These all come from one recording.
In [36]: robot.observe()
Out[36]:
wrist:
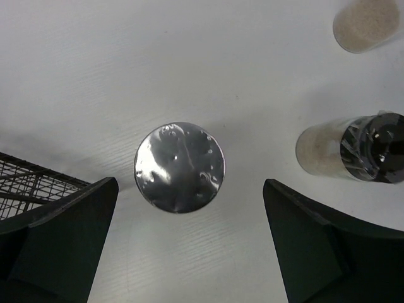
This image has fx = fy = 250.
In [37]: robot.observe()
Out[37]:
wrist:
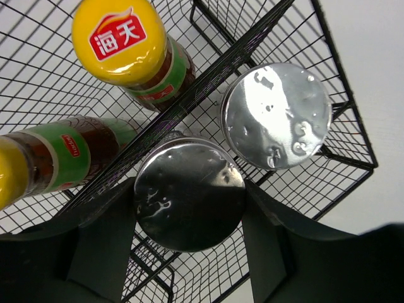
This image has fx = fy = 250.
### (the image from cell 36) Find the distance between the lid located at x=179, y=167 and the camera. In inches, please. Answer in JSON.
{"answer_in": 5.8}

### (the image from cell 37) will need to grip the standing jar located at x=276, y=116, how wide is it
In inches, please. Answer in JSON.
{"answer_in": 2.3}

